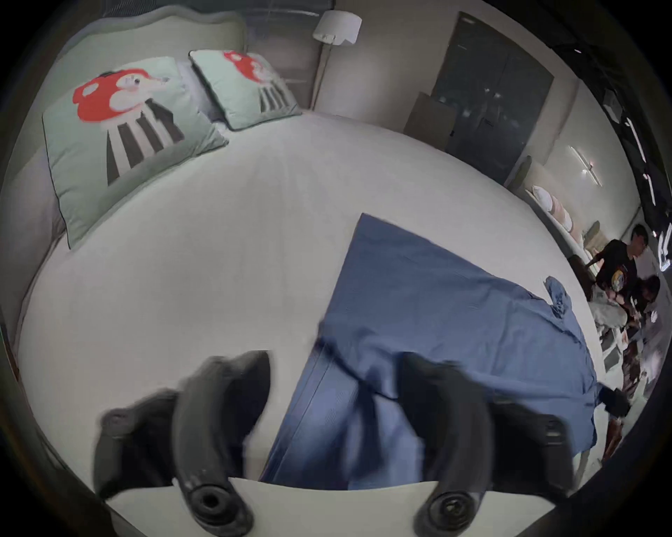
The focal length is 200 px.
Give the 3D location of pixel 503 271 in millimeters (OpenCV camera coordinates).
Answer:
(291, 6, 268)

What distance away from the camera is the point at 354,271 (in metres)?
0.204

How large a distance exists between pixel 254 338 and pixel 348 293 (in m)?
0.093

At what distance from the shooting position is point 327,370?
140mm

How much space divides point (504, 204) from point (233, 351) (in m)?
0.902

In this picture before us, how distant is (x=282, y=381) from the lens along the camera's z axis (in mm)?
128

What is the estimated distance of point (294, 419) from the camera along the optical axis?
11.3cm

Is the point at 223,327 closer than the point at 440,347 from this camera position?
Yes

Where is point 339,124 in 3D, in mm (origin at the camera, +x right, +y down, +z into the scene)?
(12, -583, 675)

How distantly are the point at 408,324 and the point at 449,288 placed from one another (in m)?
0.081

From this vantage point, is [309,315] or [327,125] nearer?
[309,315]

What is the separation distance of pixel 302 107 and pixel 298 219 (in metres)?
2.244

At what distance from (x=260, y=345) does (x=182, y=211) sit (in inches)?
8.62

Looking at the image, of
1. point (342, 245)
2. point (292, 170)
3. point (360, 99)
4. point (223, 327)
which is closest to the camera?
point (223, 327)

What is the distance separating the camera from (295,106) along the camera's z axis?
665 millimetres

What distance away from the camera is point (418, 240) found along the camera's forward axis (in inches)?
10.13

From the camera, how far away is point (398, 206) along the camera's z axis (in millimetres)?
309

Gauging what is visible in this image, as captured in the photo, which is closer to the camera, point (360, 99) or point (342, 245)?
point (342, 245)

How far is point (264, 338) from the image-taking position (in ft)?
0.478

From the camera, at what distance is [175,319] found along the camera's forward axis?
0.440ft

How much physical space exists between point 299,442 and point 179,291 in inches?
6.52

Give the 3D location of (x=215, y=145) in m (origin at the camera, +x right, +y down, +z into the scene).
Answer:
(-0.283, -0.289, 0.354)

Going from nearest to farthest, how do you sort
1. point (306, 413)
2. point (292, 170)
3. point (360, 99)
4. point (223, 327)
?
point (306, 413) < point (223, 327) < point (292, 170) < point (360, 99)
